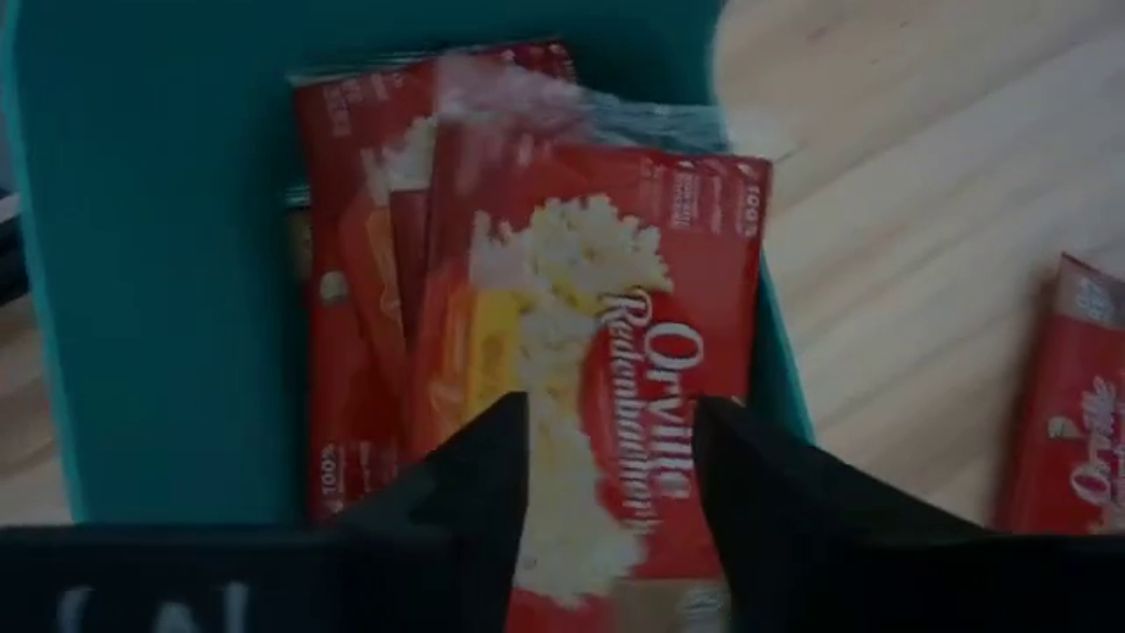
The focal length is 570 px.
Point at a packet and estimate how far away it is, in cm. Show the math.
Position in the image: (587, 313)
Edges: (420, 342), (748, 375)
Apparent span = √((748 - 420)² + (375 - 342)²) = 330 px
Physical span ≈ 9.8 cm
Distance = focal length · physical span / apparent span = 570 · 9.8 / 330 = 16.9 cm
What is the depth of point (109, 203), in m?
0.143
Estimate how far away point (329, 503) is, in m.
0.191
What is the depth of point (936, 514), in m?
0.063
